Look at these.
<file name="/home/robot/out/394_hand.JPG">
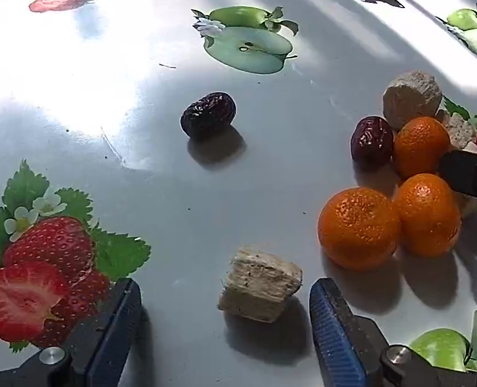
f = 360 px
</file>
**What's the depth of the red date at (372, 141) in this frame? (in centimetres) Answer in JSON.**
{"answer_cm": 15.5}

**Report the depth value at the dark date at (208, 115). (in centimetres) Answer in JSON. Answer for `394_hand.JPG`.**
{"answer_cm": 15.4}

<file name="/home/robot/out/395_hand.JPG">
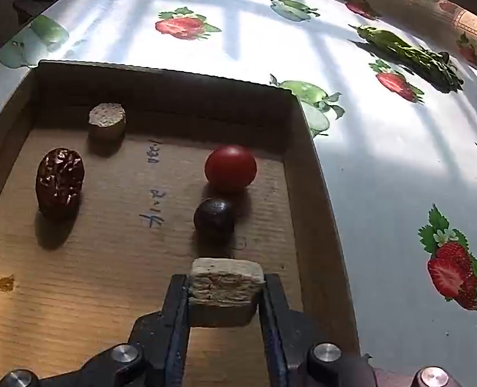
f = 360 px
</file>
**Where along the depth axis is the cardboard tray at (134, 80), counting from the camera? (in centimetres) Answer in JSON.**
{"answer_cm": 23.6}

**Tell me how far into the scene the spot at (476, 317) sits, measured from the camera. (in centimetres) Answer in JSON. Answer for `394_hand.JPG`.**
{"answer_cm": 12.8}

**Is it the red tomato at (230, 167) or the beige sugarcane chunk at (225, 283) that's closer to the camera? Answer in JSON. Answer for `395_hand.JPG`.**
{"answer": "beige sugarcane chunk"}

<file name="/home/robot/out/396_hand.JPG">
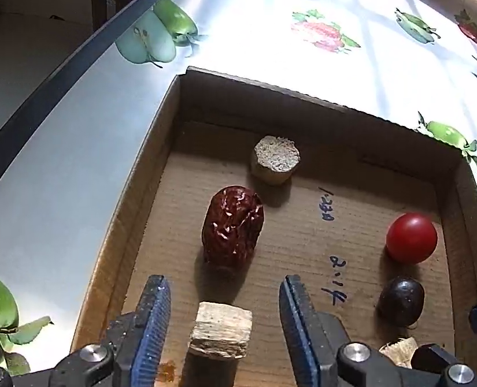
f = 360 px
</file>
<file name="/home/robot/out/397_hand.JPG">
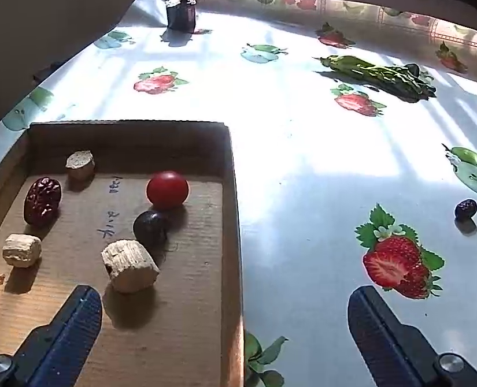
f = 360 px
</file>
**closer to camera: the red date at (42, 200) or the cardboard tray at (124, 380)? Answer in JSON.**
{"answer": "cardboard tray"}

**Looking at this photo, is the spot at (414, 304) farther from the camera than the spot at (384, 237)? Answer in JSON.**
{"answer": false}

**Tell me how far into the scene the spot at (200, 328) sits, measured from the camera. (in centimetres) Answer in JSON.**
{"answer_cm": 20.5}

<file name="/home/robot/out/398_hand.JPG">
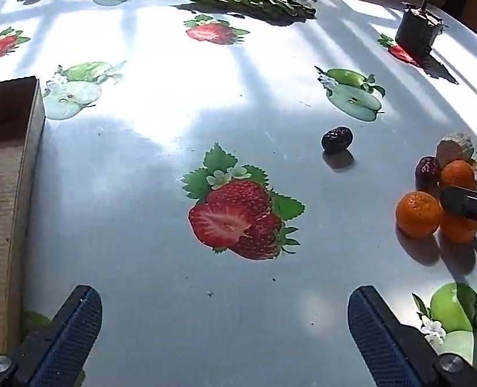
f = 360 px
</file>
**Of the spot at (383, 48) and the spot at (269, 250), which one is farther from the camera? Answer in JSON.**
{"answer": "spot at (383, 48)"}

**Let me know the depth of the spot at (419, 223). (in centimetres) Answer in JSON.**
{"answer_cm": 21.0}

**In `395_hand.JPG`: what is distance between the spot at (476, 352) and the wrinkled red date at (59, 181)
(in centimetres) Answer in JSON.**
{"answer_cm": 29.4}

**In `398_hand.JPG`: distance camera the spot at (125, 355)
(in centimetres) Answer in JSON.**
{"answer_cm": 15.7}

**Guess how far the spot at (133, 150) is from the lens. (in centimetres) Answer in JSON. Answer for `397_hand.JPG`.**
{"answer_cm": 31.8}

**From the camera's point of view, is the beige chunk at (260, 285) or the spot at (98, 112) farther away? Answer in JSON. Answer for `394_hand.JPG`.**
{"answer": "spot at (98, 112)"}

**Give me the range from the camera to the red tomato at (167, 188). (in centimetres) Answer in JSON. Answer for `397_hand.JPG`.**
{"answer_cm": 26.2}

